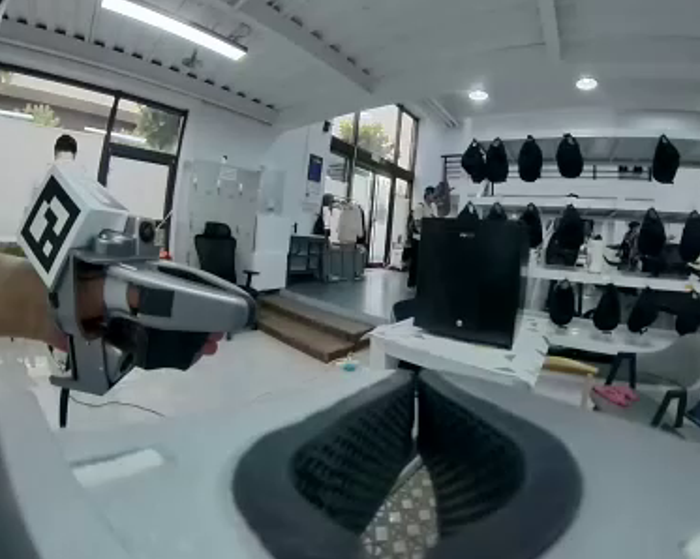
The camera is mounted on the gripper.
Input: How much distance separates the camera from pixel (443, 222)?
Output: 103.2 centimeters
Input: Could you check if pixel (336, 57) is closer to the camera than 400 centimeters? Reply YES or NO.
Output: YES
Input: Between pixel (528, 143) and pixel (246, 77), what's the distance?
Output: 320.4 centimeters
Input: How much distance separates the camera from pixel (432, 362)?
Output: 96.9 centimeters
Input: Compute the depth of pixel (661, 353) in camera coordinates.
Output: 91.5 centimeters
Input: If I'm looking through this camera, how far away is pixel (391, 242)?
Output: 615.6 centimeters
